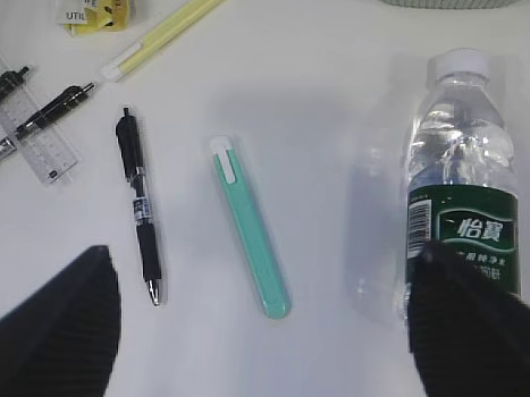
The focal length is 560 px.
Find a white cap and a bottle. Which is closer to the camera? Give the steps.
White cap: pixel (463, 59), depth ≈ 34.7 cm
Bottle: pixel (459, 163), depth ≈ 31.3 cm
Depths: 31.3 < 34.7
Answer: bottle
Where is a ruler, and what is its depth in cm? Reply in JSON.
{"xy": [44, 150], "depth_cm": 42.3}
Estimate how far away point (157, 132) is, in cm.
41.3
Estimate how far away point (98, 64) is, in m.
0.45
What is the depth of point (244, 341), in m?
0.35
